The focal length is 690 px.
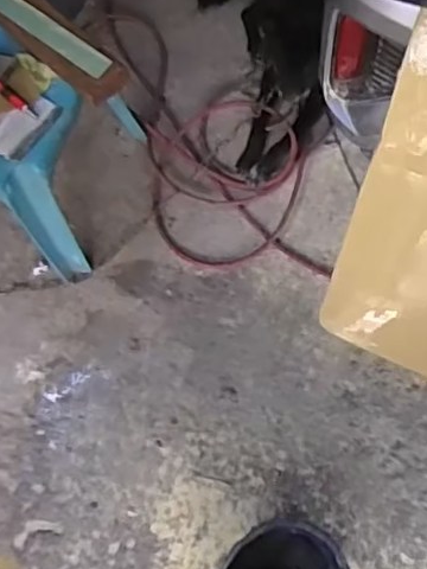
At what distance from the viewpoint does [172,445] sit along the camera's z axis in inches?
56.99

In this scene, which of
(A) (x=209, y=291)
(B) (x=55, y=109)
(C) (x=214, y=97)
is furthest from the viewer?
(C) (x=214, y=97)

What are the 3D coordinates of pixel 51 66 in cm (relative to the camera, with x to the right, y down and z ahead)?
(-30.6, -41.4, 130.5)

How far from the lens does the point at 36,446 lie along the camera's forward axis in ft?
4.68

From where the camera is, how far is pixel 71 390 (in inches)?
57.35

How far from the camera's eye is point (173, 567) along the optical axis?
136.7cm

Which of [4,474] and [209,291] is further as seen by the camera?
[209,291]

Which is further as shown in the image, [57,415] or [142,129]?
[142,129]

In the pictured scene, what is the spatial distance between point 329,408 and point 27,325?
0.65m

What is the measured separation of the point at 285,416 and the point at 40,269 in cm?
62.4

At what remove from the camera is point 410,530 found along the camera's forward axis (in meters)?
1.36

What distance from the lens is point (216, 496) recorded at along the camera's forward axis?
1.41 m

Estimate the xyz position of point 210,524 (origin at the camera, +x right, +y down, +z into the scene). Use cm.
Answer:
(-0.2, 46.0, 139.7)

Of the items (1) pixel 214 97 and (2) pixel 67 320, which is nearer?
(2) pixel 67 320

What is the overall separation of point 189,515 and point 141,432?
0.18 m

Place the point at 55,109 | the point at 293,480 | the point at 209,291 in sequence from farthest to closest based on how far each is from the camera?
the point at 209,291, the point at 293,480, the point at 55,109

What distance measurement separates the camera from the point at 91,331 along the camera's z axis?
5.013ft

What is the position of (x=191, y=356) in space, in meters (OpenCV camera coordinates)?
(-0.045, 0.151, 1.517)

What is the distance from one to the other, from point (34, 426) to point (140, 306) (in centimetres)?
31.9

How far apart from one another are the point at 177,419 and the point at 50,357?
30.4 cm

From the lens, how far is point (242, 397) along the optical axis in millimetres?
1481

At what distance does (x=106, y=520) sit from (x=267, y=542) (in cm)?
36.6

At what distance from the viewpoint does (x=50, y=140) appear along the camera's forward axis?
4.187ft
